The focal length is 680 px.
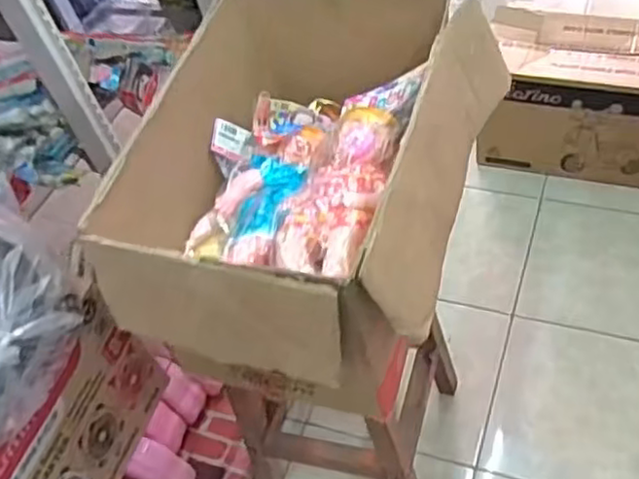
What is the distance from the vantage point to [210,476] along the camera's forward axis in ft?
4.859

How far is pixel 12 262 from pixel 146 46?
2.681ft

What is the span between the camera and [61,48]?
46.75 inches

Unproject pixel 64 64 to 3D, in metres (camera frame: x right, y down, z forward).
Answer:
(-0.424, -0.295, 1.200)

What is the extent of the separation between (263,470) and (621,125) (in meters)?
1.148

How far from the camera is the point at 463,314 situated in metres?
1.657

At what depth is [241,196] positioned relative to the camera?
852mm

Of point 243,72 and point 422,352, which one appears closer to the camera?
point 243,72

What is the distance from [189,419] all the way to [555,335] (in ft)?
2.760

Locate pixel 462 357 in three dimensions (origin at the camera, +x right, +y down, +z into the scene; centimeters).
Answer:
(34.2, 28.0, 160.7)

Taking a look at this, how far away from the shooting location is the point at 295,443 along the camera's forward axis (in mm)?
1302

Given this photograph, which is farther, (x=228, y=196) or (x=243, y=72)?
(x=243, y=72)

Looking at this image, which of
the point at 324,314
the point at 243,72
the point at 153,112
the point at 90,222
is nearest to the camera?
the point at 324,314

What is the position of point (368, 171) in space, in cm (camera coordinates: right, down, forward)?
(6.0, -8.2, 82.0)

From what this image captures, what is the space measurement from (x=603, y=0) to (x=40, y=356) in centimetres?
239.5

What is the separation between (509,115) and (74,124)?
104.3 cm

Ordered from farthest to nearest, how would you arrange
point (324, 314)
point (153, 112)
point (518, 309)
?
point (518, 309)
point (153, 112)
point (324, 314)

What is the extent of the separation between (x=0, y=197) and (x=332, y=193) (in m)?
0.403

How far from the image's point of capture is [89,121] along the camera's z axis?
1288 millimetres

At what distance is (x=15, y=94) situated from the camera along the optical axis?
1.305 metres

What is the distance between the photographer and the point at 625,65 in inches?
61.94

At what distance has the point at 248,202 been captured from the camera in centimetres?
84.2
